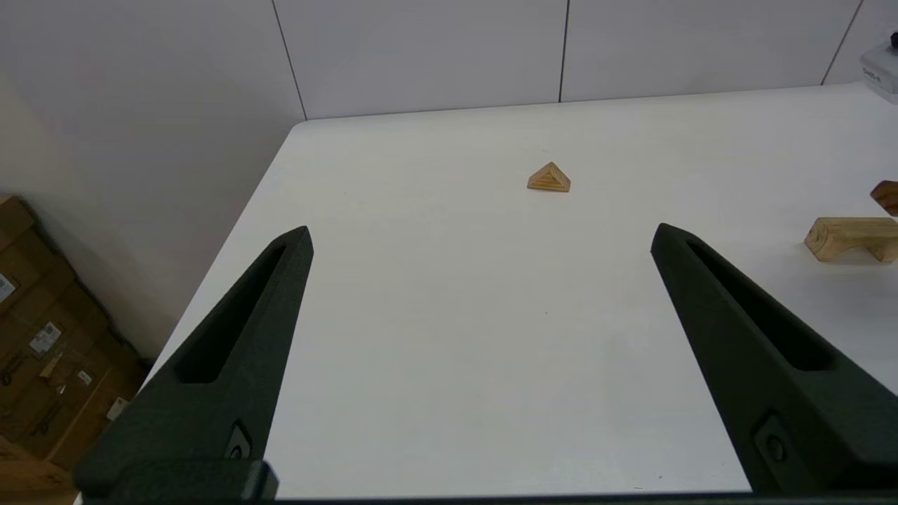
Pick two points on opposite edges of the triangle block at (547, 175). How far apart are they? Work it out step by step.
Physical size: about 4.1 cm
Edge pixels: (532, 174), (568, 178)
Apparent size = sqrt((568 - 532)^2 + (178 - 174)^2) = 36 px
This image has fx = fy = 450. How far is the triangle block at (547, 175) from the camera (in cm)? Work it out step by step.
Depth = focal length * physical size / apparent size = 450 * 4.1 / 36 = 51.2 cm
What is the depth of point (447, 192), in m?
0.533
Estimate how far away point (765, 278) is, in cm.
39.5
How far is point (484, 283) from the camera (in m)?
0.412
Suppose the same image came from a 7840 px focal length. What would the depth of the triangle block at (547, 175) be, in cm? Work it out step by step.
Depth = focal length * physical size / apparent size = 7840 * 4.1 / 36 = 892.9 cm
